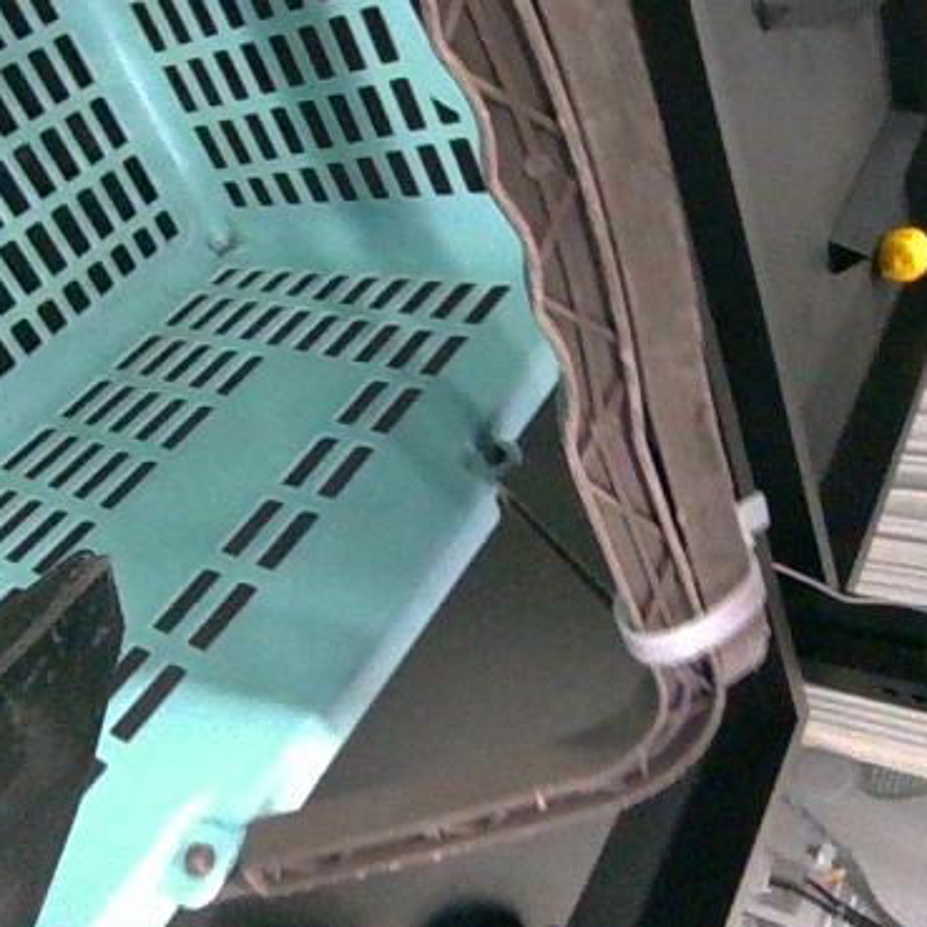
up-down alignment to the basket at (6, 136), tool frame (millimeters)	down 39
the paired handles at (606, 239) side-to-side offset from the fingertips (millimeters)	right 15
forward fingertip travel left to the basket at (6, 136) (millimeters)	287
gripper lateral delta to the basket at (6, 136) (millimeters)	left 166
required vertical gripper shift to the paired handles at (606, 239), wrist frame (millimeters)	up 17
